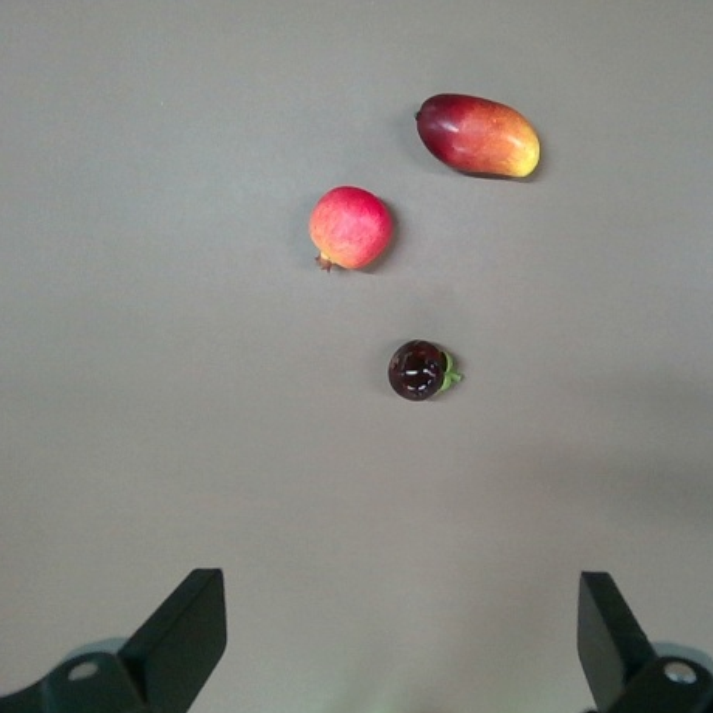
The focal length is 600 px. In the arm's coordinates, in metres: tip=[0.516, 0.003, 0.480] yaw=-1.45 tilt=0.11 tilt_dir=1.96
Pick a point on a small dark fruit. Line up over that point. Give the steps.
Small dark fruit: at (422, 369)
Where the gripper would land: (477, 381)
Error right in the picture ≈ -0.052 m
Error up in the picture ≈ 0.018 m
Picture right, in the arm's axes = (cos(yaw), sin(yaw)) = (cos(-1.45), sin(-1.45)) = (0.121, -0.993)
Picture up, in the arm's axes = (-sin(yaw), cos(yaw)) = (0.993, 0.121)
Move = error right × picture right + error up × picture up = -0.052 × (0.121, -0.993) + 0.018 × (0.993, 0.121) = (0.012, 0.054) m
Target = tip + move = (0.516, 0.003) + (0.012, 0.054) = (0.528, 0.057) m
Distance to move = √(0.012² + 0.054²) = 0.055 m
Lined up before moving (within 0.02 m)? 0.055 ≥ 0.02, so no
